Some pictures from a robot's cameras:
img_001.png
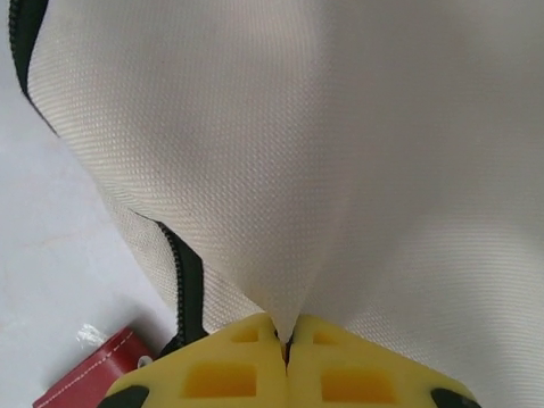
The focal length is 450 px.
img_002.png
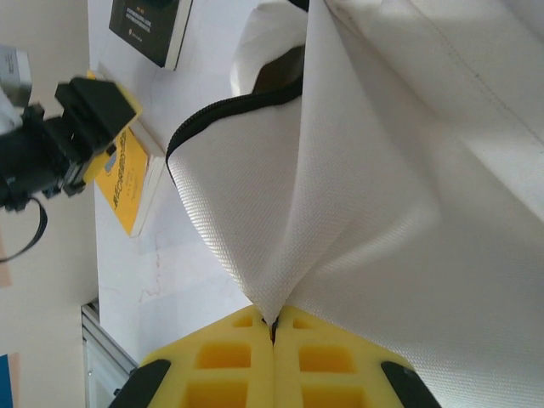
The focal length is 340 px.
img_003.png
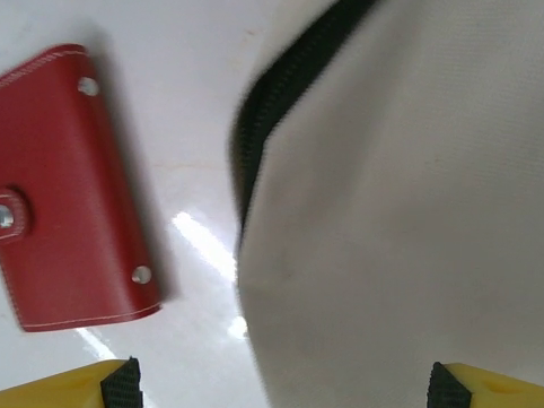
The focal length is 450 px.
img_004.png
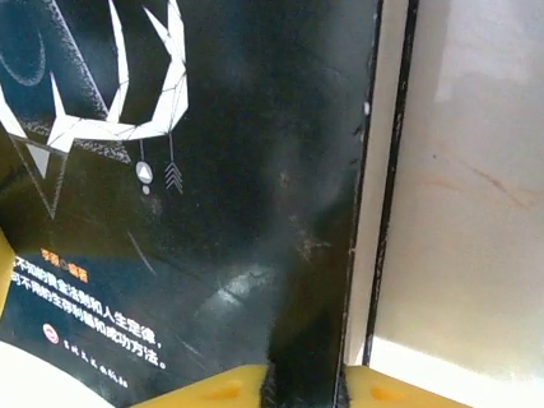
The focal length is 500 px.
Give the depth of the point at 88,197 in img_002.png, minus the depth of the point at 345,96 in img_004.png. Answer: 56.0 centimetres
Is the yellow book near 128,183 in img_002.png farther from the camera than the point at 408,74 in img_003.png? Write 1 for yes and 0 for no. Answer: 1
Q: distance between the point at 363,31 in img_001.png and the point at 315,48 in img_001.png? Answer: 1.7 centimetres
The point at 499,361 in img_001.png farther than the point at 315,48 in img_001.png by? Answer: 3.0 centimetres
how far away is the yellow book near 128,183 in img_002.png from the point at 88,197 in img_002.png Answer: 25.0 centimetres
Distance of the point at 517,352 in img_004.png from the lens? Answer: 8.5 centimetres
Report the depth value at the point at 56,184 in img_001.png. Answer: 17.8 centimetres
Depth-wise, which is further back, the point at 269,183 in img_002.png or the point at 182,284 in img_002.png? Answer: the point at 182,284 in img_002.png
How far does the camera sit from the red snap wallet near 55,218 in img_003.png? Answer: 17.6 centimetres
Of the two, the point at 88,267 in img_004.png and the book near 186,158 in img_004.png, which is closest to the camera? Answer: the book near 186,158 in img_004.png
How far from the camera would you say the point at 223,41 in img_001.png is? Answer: 10.2 centimetres
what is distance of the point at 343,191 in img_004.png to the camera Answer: 7.5 centimetres
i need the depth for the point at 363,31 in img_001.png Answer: 10.8 centimetres
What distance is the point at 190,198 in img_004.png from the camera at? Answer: 9.4 centimetres
